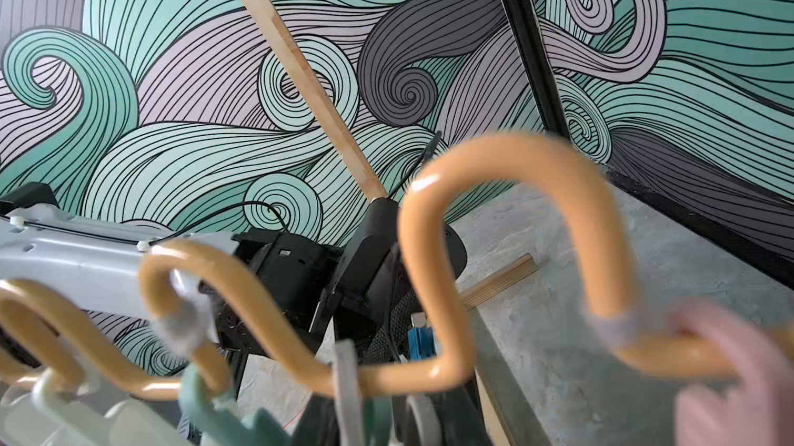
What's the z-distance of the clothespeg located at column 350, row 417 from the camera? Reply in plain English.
About 7.1 cm from the camera.
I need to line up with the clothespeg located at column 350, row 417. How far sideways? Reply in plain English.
It's 0.7 cm to the left.
